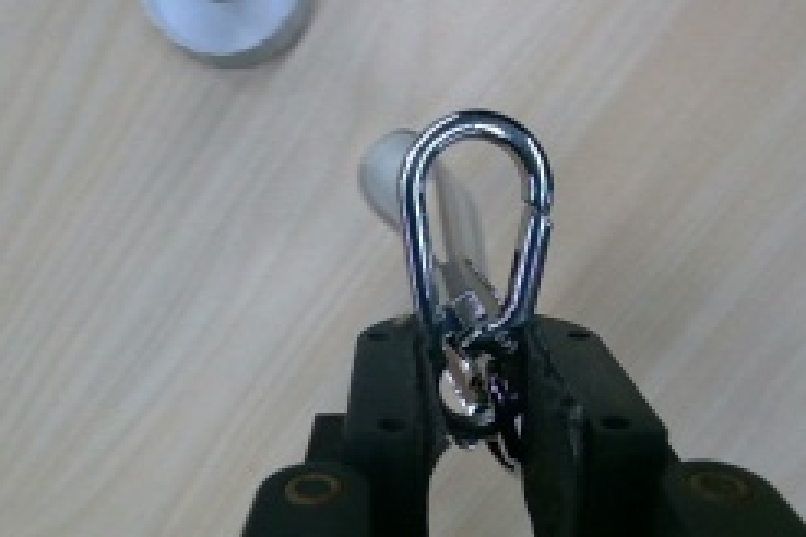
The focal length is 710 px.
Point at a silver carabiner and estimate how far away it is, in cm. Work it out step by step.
Pixel: (479, 335)
Edges: (476, 112), (476, 348)
Size in pixels = 348 - 112 = 236 px
Actual size ≈ 3.4 cm
Depth = focal length * actual size / size in pixels = 710 * 3.4 / 236 = 10.2 cm
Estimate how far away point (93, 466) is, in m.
0.279
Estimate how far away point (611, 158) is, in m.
0.252
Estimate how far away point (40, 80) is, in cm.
26.3
